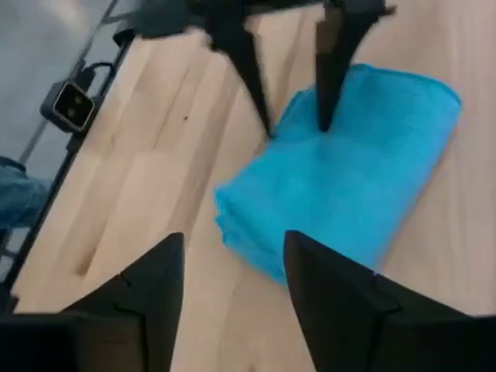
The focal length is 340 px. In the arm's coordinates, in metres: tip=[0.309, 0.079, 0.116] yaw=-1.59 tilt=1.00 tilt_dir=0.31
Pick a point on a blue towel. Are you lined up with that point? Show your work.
Blue towel: at (331, 185)
Where the gripper would land if lowered vertically: (313, 317)
Error right in the picture ~ 0.030 m
Error up in the picture ~ 0.067 m
Picture right, in the arm's axes = (cos(yaw), sin(yaw)) = (cos(-1.59), sin(-1.59)) = (-0.019, -1.000)
Picture up, in the arm's axes = (-sin(yaw), cos(yaw)) = (1.000, -0.019)
Move = error right * picture right + error up * picture up = 0.030 * (-0.019, -1.000) + 0.067 * (1.000, -0.019) = (0.066, -0.031) m
Goal = tip + move = (0.309, 0.079) + (0.066, -0.031) = (0.375, 0.048) m
Length of the move = sqrt(0.066**2 + (-0.031)**2) = 0.073 m
Lined up (within 0.02 m)? 0.073 >= 0.02, so no
